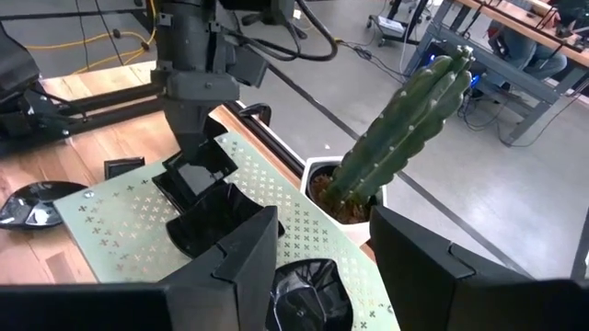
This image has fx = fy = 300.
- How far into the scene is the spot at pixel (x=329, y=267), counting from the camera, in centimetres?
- 29.9 cm
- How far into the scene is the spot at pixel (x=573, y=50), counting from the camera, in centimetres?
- 210.1 cm
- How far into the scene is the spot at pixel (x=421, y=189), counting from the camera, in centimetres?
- 198.7 cm
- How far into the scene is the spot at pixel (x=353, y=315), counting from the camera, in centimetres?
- 29.9 cm
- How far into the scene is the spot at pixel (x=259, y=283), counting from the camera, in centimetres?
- 7.6 cm
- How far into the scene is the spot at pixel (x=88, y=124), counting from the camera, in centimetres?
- 54.8 cm
